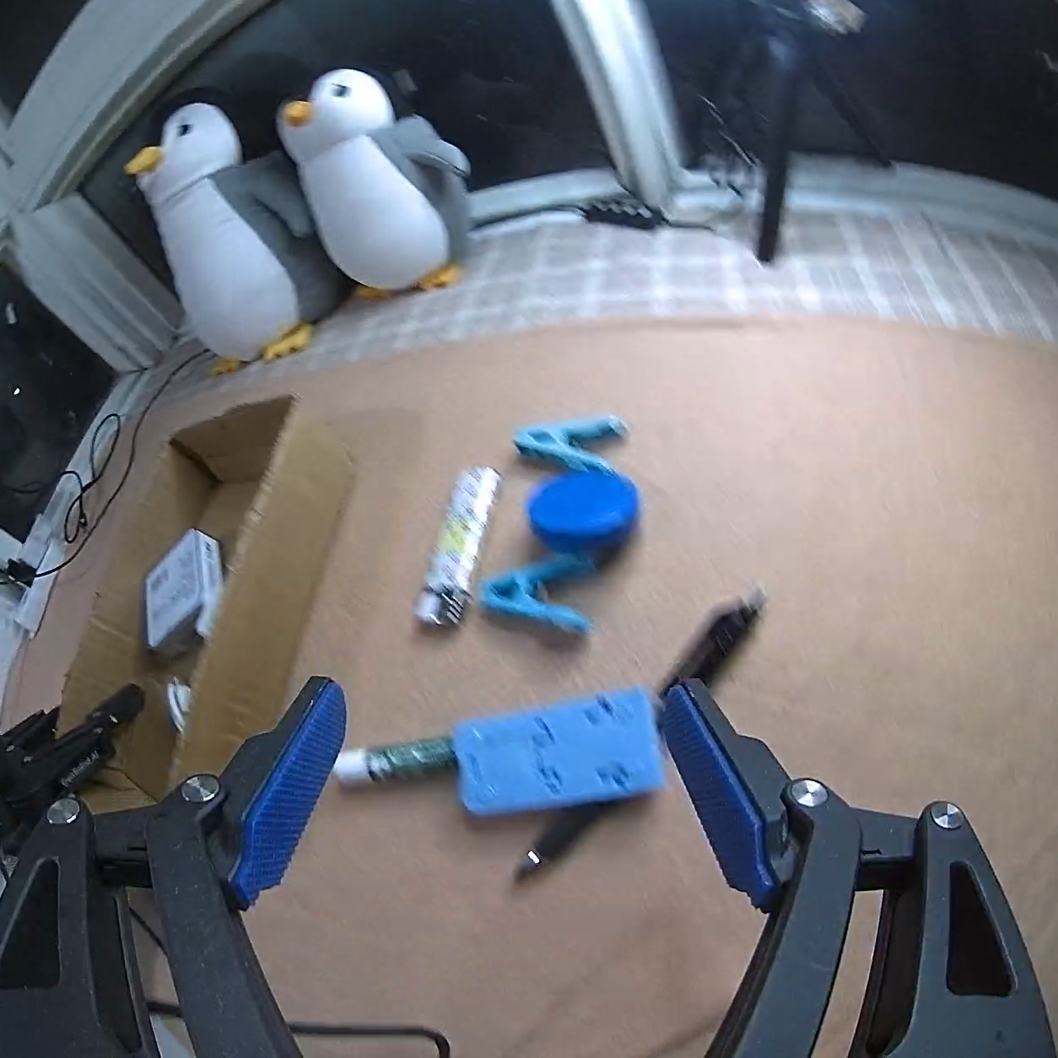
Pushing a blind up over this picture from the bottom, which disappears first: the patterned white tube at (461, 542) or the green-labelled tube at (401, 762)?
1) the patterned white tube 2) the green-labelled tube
2

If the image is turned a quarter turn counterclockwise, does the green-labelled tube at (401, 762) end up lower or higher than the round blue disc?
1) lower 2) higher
1

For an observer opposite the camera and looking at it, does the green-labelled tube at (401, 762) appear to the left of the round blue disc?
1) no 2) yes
1

